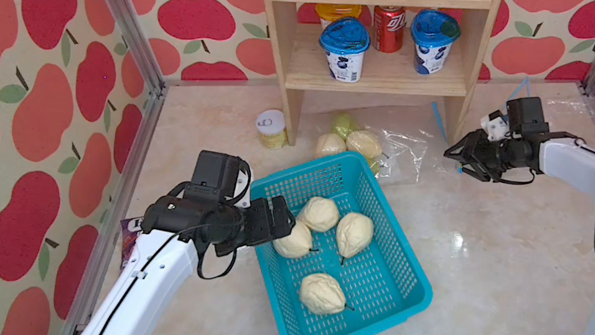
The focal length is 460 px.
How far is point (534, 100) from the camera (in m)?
0.824
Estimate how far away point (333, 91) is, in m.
0.939
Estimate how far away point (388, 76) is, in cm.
95.1
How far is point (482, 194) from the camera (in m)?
1.019
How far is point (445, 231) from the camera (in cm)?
96.5
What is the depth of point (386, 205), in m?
0.887
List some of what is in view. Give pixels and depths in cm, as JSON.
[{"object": "small red can lower shelf", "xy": [388, 23], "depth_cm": 92.2}, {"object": "wooden two-tier shelf", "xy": [391, 75], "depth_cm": 95.5}, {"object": "yellow cup lower shelf", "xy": [327, 14], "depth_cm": 93.2}]
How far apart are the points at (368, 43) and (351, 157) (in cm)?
23.9
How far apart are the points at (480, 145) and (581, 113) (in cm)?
43.1
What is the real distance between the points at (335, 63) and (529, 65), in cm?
61.8
